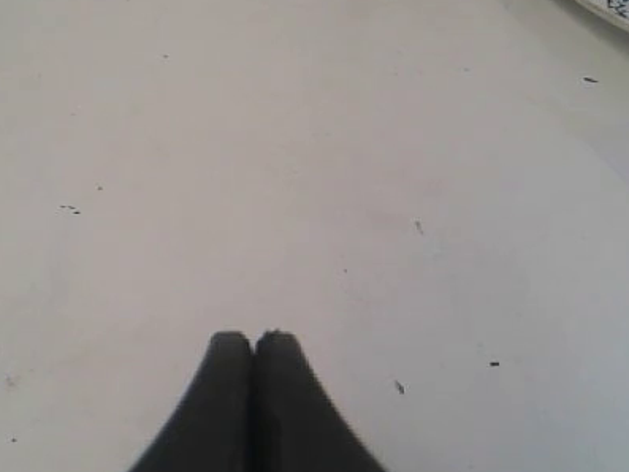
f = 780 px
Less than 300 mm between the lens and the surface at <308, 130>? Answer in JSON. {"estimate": false}
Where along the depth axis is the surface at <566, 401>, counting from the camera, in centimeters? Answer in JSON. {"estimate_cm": 27.5}
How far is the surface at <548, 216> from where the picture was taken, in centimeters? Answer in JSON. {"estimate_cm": 33.7}
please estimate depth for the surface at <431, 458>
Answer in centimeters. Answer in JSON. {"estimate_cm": 25.4}
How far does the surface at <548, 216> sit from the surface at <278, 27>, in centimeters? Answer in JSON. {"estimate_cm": 17.6}
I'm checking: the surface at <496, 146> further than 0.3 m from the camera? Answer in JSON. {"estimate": true}
